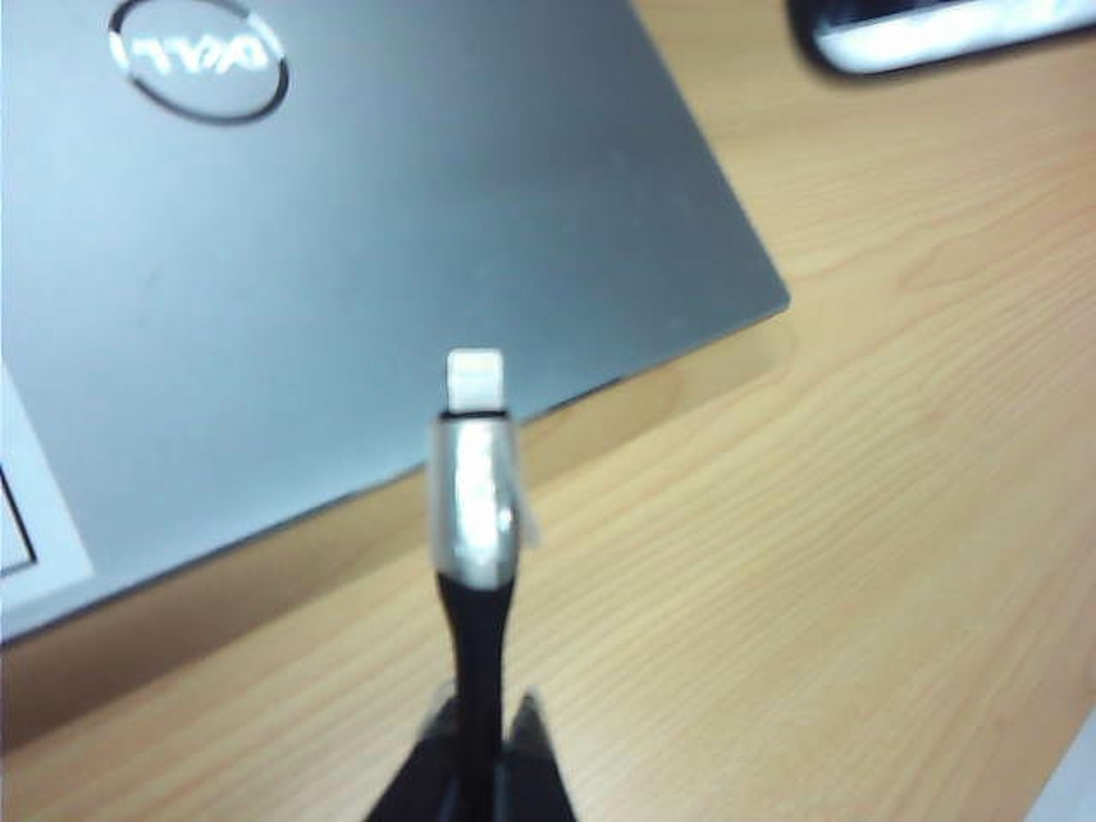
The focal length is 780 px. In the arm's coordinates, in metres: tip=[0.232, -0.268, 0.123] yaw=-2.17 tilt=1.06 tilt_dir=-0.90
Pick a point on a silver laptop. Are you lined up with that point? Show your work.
Silver laptop: at (276, 201)
Where the gripper would land if it went straight down: (315, 763)
Error right in the image ≈ -0.035 m
Error up in the image ≈ 0.121 m
Image right, in the arm's axes = (cos(yaw), sin(yaw)) = (cos(-2.17), sin(-2.17)) = (-0.564, -0.826)
Image up, in the arm's axes = (-sin(yaw), cos(yaw)) = (0.826, -0.564)
Move = error right × image right + error up × image up = -0.035 × (-0.564, -0.826) + 0.121 × (0.826, -0.564) = (0.120, -0.039) m
Target = tip + move = (0.232, -0.268) + (0.120, -0.039) = (0.352, -0.307) m
Distance to move = √(0.120² + (-0.039)²) = 0.126 m
Lined up (within 0.02 m)? 0.126 ≥ 0.02, so no
